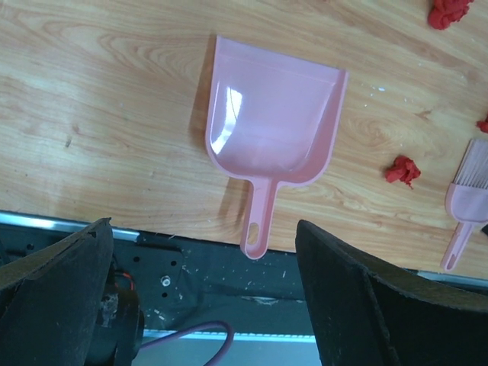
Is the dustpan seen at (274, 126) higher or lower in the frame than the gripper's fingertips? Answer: Higher
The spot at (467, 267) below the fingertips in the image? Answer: Yes
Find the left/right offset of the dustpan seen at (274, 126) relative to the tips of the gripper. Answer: Right 7.1 cm
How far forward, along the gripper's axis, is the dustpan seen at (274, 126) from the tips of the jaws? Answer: 18.5 cm
